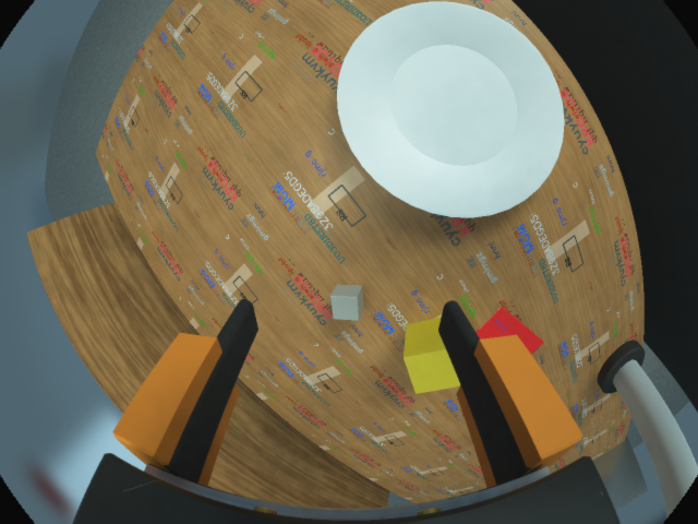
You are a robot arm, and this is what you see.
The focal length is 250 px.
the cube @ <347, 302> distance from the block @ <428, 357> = 3 inches
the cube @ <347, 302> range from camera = 9 inches
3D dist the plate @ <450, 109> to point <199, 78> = 11 inches
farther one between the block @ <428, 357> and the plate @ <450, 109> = the block
